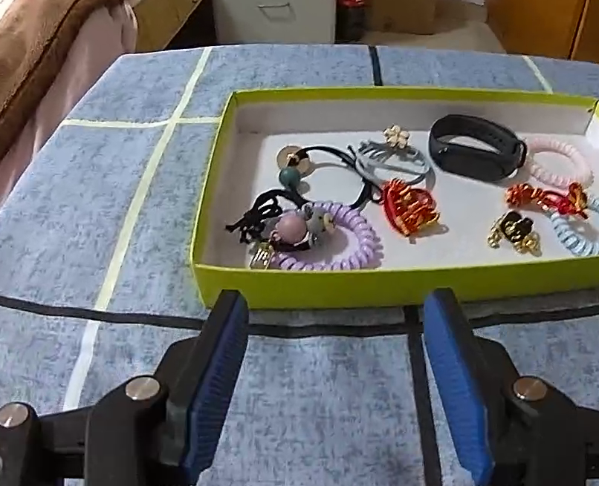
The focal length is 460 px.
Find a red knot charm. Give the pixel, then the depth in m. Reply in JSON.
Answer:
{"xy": [409, 208], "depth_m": 0.248}

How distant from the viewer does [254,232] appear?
0.776ft

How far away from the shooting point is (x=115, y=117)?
33.3 centimetres

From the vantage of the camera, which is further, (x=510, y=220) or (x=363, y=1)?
(x=363, y=1)

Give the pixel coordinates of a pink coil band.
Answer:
[560,159]

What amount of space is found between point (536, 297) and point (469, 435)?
0.166 metres

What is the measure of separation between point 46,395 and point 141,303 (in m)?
0.069

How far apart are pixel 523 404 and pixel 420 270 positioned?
0.119 m

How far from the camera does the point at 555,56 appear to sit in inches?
39.36

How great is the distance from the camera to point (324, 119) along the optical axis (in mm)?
304

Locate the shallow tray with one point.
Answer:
(435, 278)

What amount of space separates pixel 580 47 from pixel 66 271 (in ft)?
3.879

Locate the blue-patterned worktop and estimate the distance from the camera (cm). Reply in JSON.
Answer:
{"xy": [311, 415], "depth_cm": 18.5}

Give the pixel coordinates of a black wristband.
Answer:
(478,144)

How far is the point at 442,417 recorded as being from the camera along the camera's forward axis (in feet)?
0.591

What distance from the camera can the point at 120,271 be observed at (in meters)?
0.236

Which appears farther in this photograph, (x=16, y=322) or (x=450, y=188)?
(x=450, y=188)

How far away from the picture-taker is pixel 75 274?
233 mm

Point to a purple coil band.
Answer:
(341, 248)

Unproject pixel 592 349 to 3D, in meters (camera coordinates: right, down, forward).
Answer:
(0.144, 0.058, 0.191)

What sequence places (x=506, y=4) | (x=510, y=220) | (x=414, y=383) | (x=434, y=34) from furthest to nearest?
(x=434, y=34)
(x=506, y=4)
(x=510, y=220)
(x=414, y=383)

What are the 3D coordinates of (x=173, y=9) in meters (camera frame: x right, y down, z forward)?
(-0.334, -0.586, 1.030)

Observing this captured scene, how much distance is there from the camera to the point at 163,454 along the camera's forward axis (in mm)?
70
